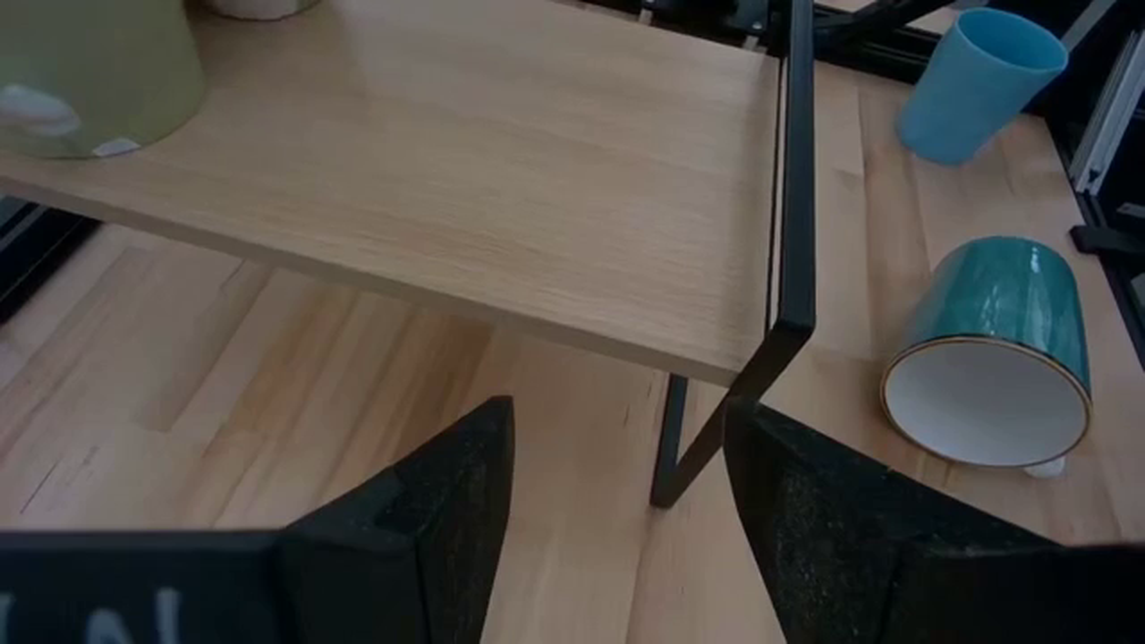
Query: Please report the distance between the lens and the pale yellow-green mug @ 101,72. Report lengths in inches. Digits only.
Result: 7.4
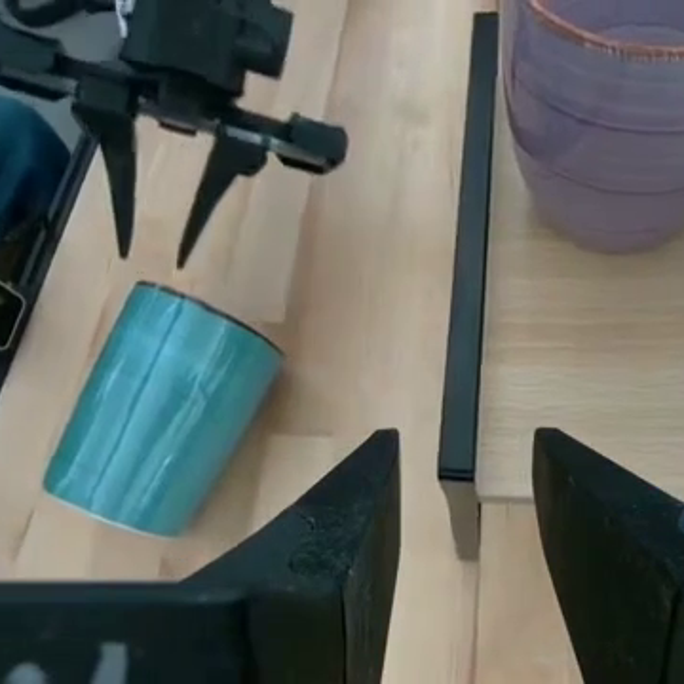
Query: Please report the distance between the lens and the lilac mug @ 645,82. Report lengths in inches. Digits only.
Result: 6.4
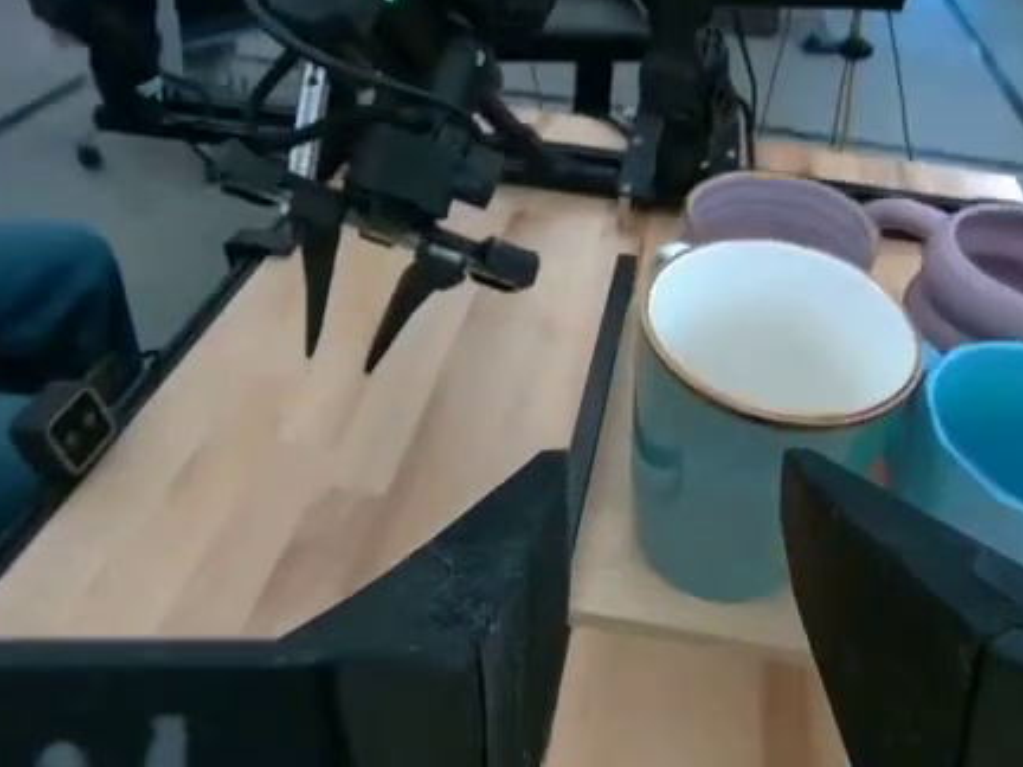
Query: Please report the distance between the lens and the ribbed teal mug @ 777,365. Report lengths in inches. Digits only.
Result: 9.6
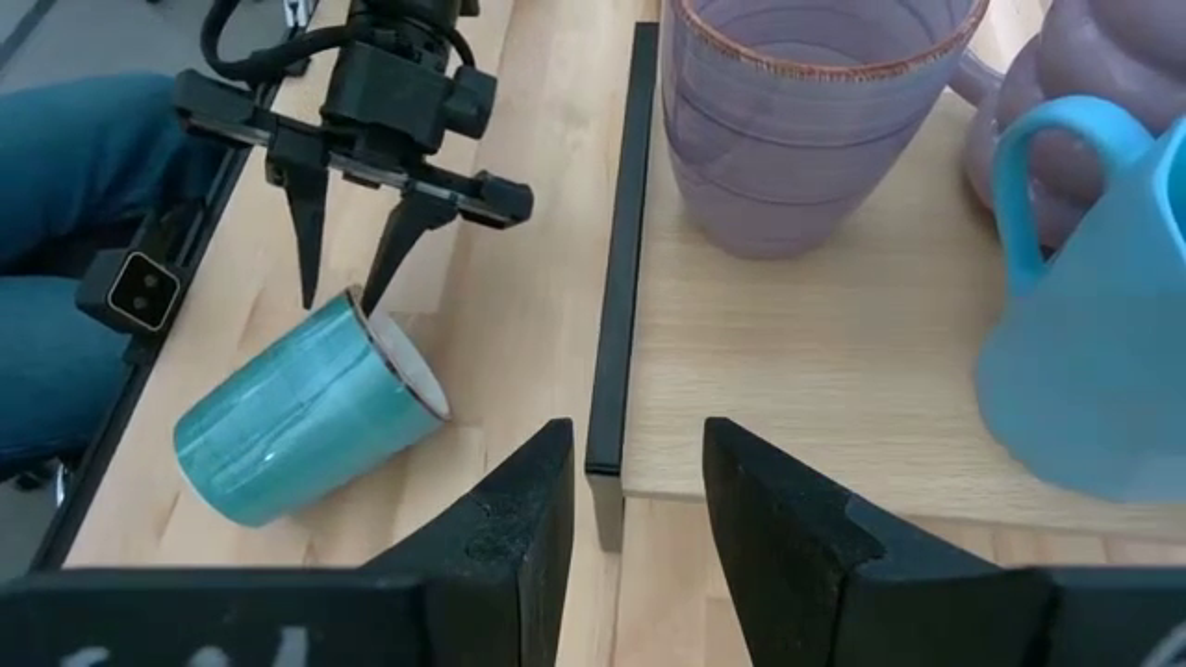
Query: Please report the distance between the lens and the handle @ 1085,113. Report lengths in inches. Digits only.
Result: 6.4
